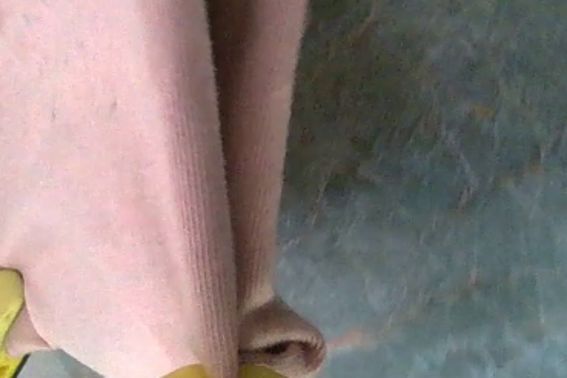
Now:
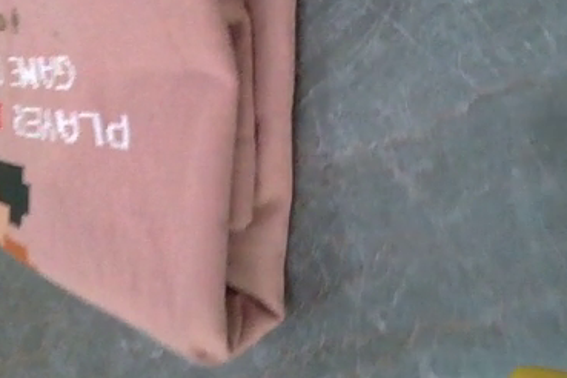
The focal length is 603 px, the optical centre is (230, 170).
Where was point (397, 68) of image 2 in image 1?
out of view
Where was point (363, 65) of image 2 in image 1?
out of view
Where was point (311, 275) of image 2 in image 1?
[445, 179]
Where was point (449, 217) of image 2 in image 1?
out of view
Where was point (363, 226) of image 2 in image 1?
[535, 85]
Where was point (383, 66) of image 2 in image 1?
out of view
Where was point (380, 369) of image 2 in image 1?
out of view
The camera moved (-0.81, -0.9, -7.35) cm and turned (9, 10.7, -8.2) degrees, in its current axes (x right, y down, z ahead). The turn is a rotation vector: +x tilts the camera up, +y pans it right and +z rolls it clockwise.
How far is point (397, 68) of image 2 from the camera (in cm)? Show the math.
Match in image 1: out of view, so can't triangulate
Estimated depth ≈ 16.3 cm
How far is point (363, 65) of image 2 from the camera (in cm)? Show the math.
Match in image 1: out of view, so can't triangulate
Estimated depth ≈ 17.1 cm
